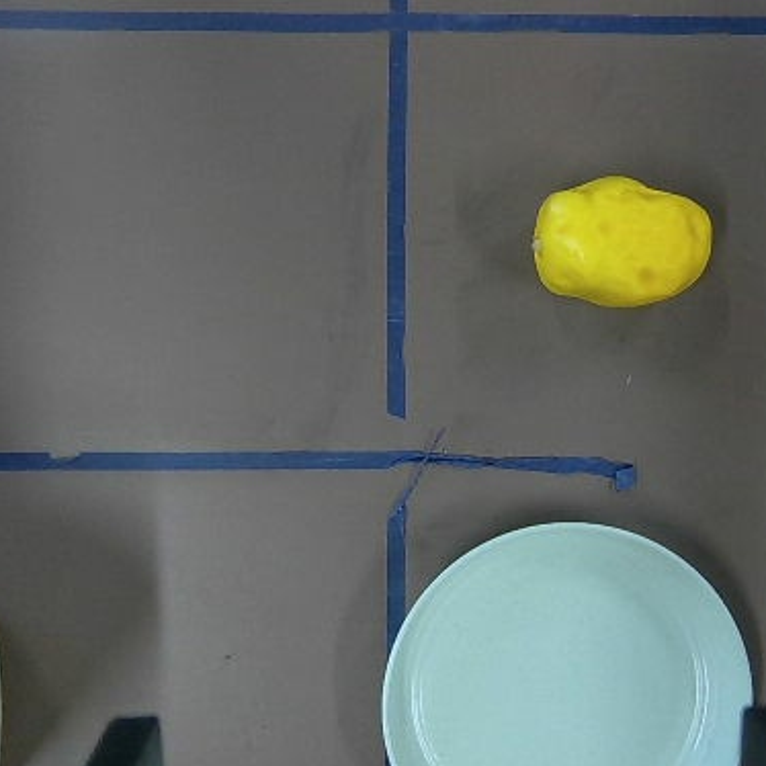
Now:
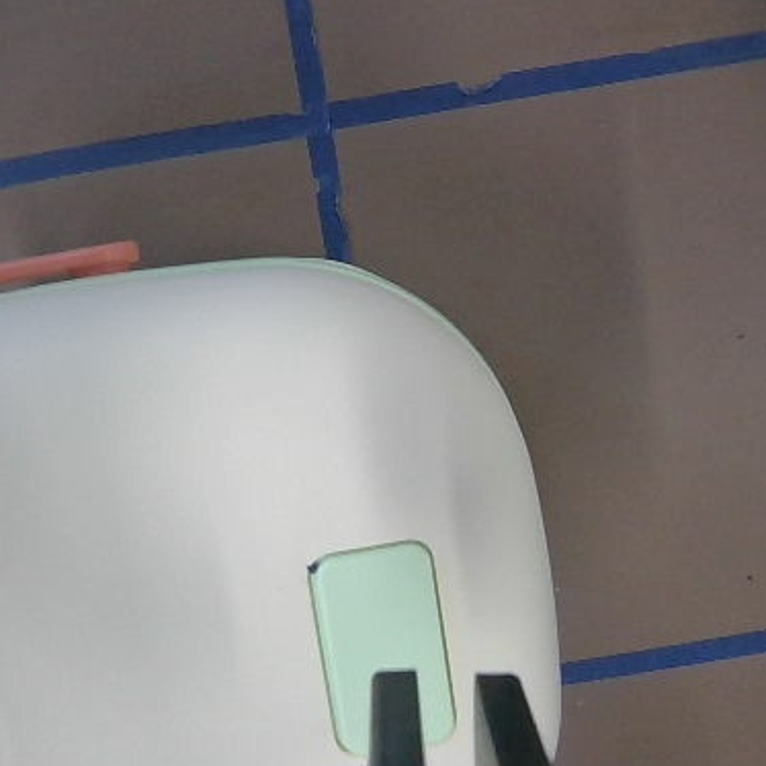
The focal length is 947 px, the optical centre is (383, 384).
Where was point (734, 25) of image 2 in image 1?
[244, 445]
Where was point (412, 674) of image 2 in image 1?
out of view
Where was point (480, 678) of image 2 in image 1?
out of view
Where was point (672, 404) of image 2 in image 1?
[174, 698]
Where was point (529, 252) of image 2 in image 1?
[84, 575]
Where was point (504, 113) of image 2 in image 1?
[79, 479]
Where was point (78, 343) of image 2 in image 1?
out of view
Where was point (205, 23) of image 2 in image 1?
out of view
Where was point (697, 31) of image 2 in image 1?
[218, 445]
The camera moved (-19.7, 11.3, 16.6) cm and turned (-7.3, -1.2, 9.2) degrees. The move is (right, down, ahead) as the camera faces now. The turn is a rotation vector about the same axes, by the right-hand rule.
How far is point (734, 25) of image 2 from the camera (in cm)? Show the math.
In image 1: (244, 445)
Lens distortion: small
Without the rotation = (244, 445) rotated by (7.3, 1.2, -9.2) degrees = (266, 344)
Parallax in x = 266 − 734 = -468 px
Pixels from centre = 266 − 383 = -117 px
Depth = (focal length × move right − pixels from centre × move ahead) / parallax = (947 × (-19.7) − (-117) × 16.6) / (-468) = (-18655.9 − (-1942.2)) / (-468) = -16713.7 / (-468) = 35.7 cm
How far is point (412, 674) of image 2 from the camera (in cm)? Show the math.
In image 1: out of view, so can't triangulate
Depth ≈ 15.4 cm
